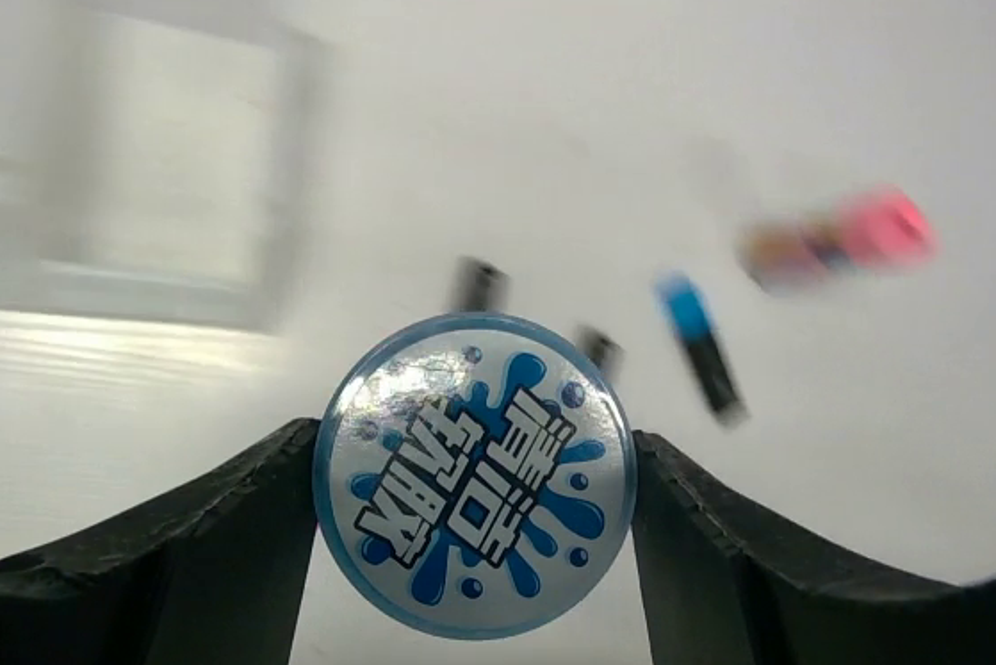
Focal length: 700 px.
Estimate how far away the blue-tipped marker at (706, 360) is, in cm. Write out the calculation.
Real size ≈ 11.3 cm
Edges: (671, 277), (732, 419)
Size in pixels = √((732 − 671)² + (419 − 277)²) = 155 px
Depth = focal length × real size / size in pixels = 700 × 11.3 / 155 = 51.0 cm
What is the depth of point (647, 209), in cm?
49.8
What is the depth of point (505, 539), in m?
0.126
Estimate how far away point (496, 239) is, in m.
0.460
